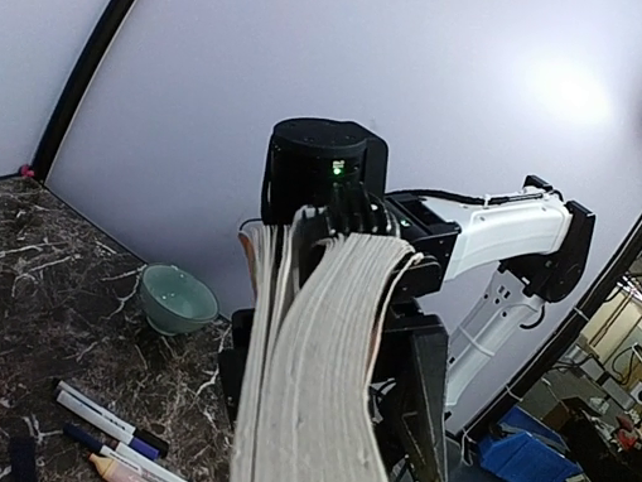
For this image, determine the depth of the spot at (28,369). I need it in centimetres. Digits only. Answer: 36.1
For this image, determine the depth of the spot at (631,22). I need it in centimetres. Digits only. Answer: 58.4
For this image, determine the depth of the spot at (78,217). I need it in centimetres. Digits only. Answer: 66.5
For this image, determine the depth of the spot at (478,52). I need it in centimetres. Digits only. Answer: 63.6
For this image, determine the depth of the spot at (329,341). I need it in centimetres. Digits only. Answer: 9.4
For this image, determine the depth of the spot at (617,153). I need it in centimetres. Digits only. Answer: 64.5
